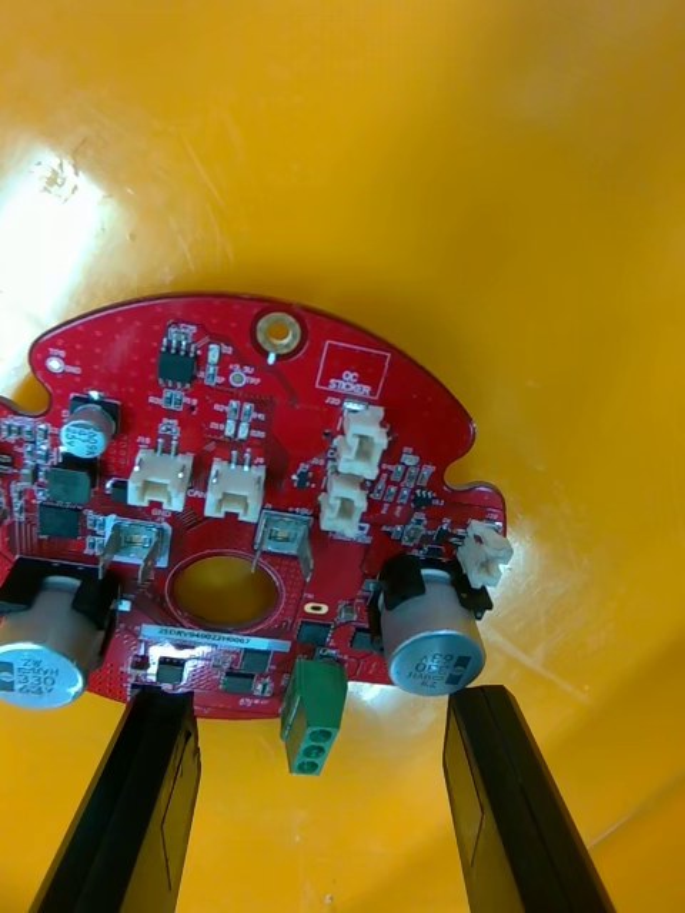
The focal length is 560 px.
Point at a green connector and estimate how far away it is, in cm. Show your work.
Location: (314, 702)
Edges: (299, 774), (322, 661)
Size in pixels = sqrt((322 - 299)**2 + (774 - 661)**2) = 115 px
True size ~ 2.1 cm
Distance from the camera = focal length * true size / size in pixels = 560 * 2.1 / 115 = 10.2 cm
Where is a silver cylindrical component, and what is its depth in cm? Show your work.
Location: (434, 642)
Edges: (384, 649), (473, 619)
Size in pixels = sqrt((473 - 384)**2 + (649 - 619)**2) = 94 px
True size ~ 1.5 cm
Distance from the camera = focal length * true size / size in pixels = 560 * 1.5 / 94 = 8.9 cm
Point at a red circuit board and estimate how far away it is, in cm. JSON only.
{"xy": [296, 414], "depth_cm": 8.4}
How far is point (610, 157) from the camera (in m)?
0.09
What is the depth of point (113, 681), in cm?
11.1
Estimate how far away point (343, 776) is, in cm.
13.2
